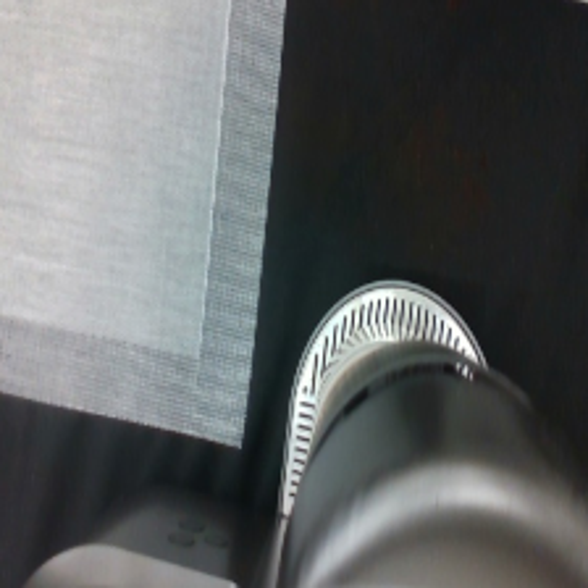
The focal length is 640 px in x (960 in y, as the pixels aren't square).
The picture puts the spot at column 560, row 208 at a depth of 47.5 centimeters.
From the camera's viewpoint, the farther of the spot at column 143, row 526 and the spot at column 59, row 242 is the spot at column 59, row 242.
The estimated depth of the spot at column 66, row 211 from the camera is 50.6 centimeters.
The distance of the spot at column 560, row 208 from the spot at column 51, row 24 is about 39.6 centimeters.
